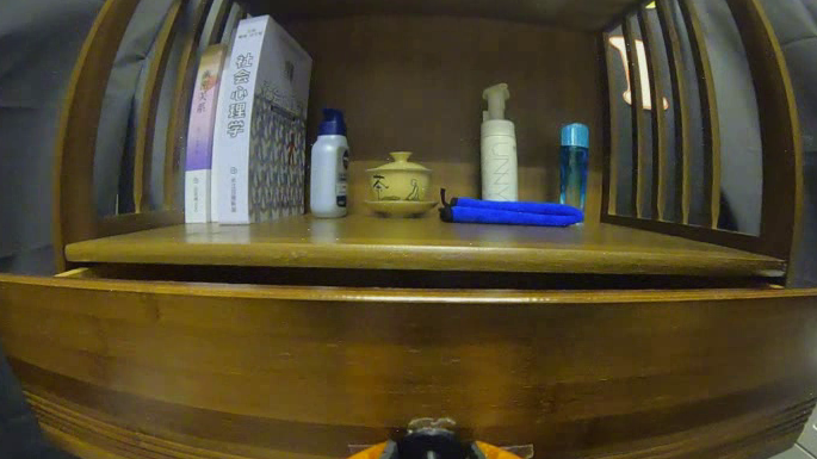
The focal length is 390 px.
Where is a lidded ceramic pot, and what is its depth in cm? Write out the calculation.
Location: (398, 184)
Opposite edges: (369, 184), (433, 184)
Size in pixels = 433 - 369 = 64 px
Real size ~ 6.9 cm
Distance from the camera = focal length * real size / size in pixels = 390 * 6.9 / 64 = 42.0 cm
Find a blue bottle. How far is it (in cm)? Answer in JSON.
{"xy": [571, 165], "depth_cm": 41.2}
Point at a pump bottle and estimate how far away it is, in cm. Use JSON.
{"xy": [500, 148], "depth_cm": 41.5}
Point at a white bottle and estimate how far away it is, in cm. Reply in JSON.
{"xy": [327, 165], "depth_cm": 37.3}
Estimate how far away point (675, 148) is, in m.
0.328
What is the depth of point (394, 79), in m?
0.462
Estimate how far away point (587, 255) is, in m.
0.200
